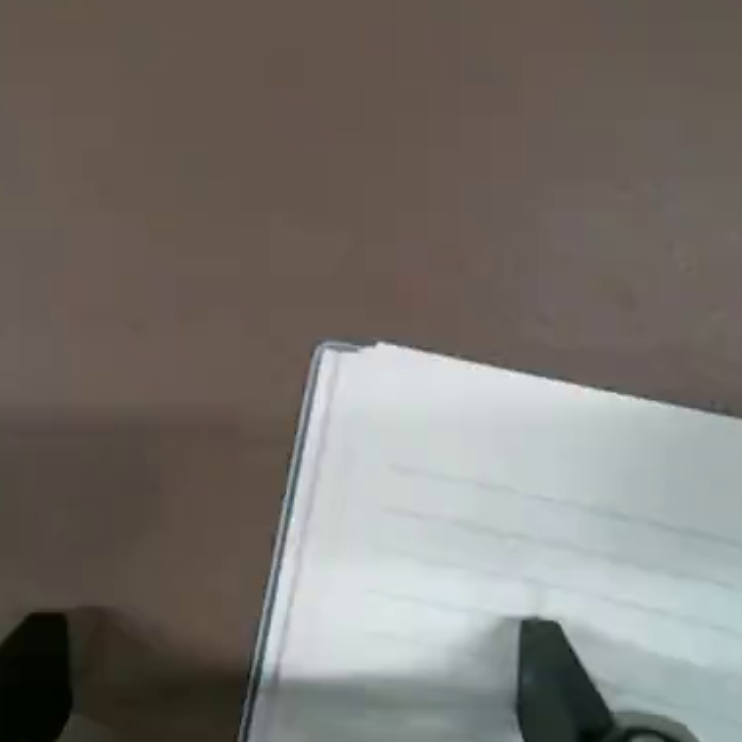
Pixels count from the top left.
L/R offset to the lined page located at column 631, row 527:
right: 6.3 cm
